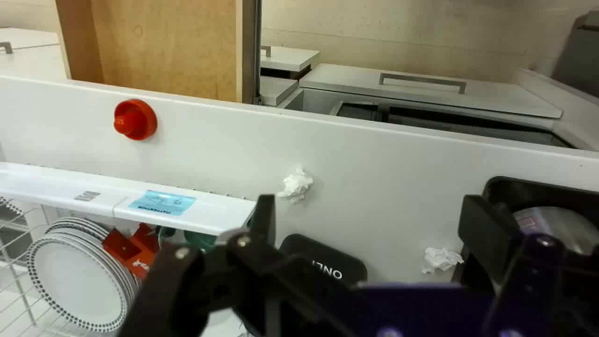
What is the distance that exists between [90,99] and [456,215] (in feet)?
2.263

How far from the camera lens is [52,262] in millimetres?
779

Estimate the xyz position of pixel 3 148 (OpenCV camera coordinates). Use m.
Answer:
(-0.655, -0.046, 0.755)

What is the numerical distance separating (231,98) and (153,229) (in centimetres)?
33.5

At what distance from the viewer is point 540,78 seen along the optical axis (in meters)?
1.085

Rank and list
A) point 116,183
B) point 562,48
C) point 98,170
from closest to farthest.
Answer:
point 116,183 < point 98,170 < point 562,48

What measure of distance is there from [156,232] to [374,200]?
0.477 m

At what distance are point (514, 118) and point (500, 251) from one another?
89.5 cm

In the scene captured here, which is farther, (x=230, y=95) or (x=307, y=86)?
(x=307, y=86)

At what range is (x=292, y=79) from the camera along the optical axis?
3.286 feet

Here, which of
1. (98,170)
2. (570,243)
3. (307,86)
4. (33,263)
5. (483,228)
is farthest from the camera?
(307,86)

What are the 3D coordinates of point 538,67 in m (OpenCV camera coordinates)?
(0.866, -0.375, 1.257)

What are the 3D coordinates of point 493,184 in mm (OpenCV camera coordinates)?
(299, 23, 538)

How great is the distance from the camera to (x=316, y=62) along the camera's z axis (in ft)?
4.229

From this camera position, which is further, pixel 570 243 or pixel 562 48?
pixel 562 48

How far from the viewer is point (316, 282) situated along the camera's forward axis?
88mm

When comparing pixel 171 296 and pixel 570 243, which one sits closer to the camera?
pixel 171 296

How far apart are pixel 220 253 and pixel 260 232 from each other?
0.66 inches

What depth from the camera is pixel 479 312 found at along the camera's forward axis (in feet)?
0.281

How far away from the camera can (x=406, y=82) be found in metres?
1.063

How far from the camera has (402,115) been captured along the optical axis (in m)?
0.905

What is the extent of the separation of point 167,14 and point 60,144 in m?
0.354

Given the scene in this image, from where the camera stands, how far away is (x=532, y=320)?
0.072 m
